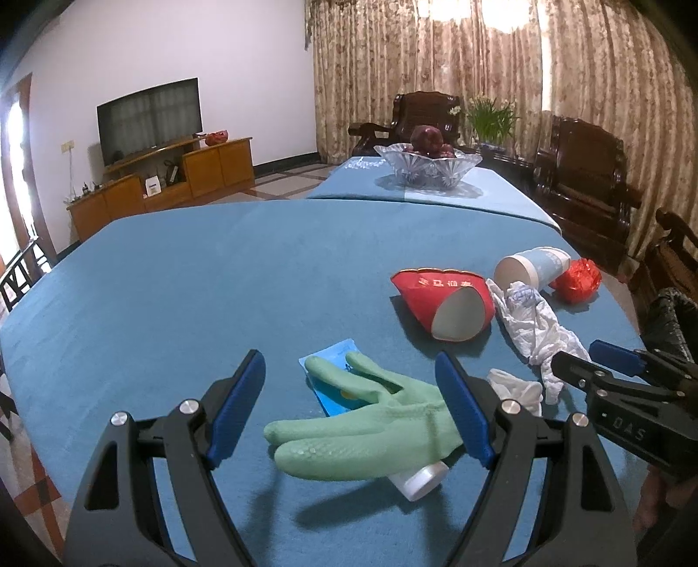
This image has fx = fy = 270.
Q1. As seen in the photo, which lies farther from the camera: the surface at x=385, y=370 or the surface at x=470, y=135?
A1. The surface at x=470, y=135.

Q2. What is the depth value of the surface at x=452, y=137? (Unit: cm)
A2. About 217 centimetres.

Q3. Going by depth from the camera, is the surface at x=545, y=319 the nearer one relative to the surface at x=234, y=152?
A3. Yep.

